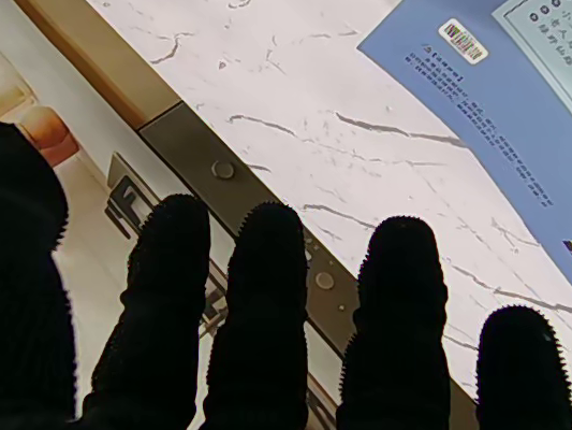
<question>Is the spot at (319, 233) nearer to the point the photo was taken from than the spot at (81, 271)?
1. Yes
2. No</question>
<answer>1</answer>
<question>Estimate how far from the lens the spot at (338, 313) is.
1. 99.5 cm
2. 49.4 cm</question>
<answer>2</answer>
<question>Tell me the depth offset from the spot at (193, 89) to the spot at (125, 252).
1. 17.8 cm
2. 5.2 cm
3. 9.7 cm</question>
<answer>1</answer>
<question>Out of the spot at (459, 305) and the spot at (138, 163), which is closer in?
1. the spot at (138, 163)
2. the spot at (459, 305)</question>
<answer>2</answer>
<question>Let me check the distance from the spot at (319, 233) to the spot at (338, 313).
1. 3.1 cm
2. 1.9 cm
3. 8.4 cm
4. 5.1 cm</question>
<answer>3</answer>
